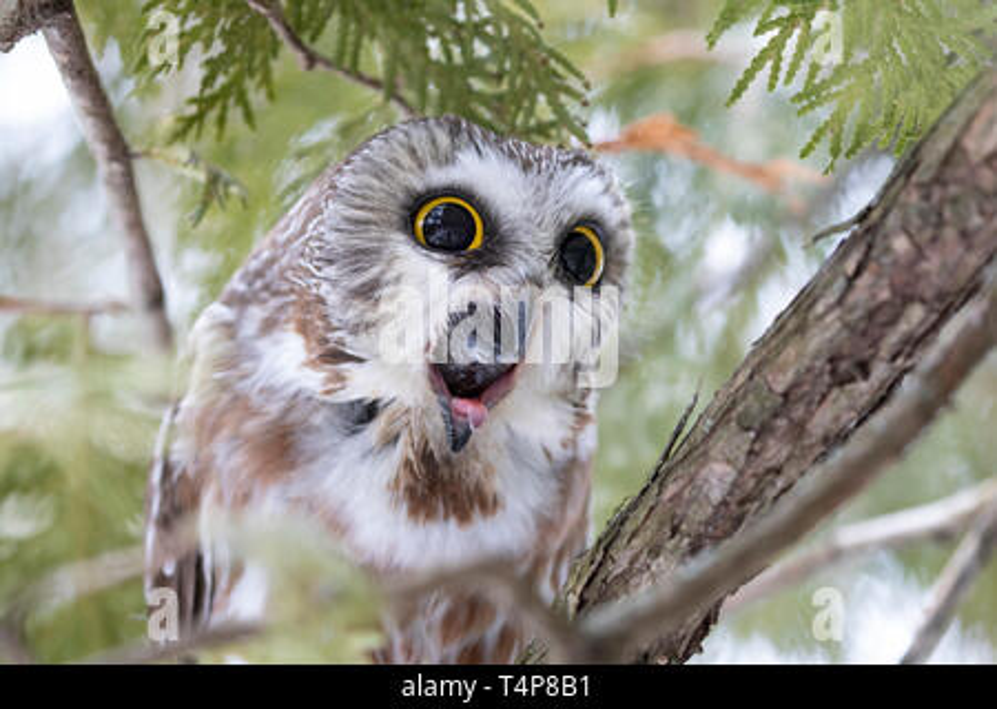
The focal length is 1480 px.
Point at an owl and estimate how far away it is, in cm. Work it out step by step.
Location: (404, 384)
Opposite edges: (187, 632), (563, 149)
Apparent span = √((563 − 187)² + (632 − 149)²) = 612 px
True span ≈ 12.3 cm
Distance from the camera = focal length × true span / apparent span = 1480 × 12.3 / 612 = 29.7 cm
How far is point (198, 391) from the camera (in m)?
0.32
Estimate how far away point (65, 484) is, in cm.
34.4
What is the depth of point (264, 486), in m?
0.31
